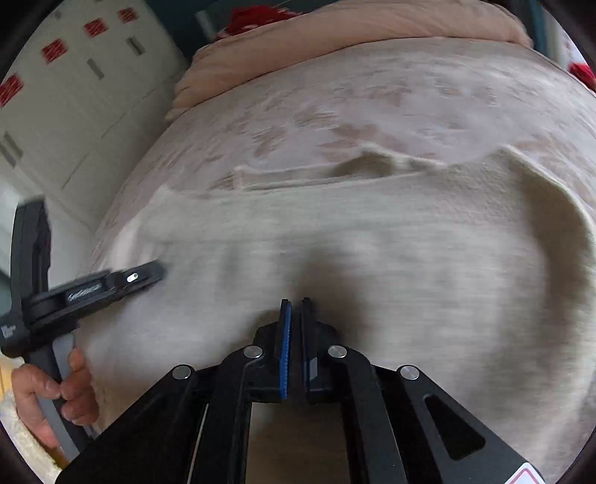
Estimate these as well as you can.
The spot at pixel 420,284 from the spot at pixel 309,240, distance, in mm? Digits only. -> 79
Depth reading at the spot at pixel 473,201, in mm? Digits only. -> 126
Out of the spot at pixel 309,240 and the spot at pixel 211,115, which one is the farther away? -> spot at pixel 211,115
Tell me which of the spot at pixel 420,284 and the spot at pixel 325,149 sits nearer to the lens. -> spot at pixel 420,284
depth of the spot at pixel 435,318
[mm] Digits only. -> 100
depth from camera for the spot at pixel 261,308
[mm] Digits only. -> 142
